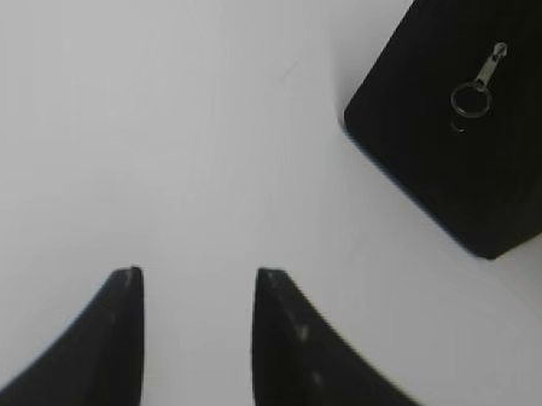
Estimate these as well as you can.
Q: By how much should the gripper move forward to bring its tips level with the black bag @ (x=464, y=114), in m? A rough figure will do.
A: Approximately 0.28 metres.
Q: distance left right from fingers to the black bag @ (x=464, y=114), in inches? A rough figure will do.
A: 7 inches to the right.
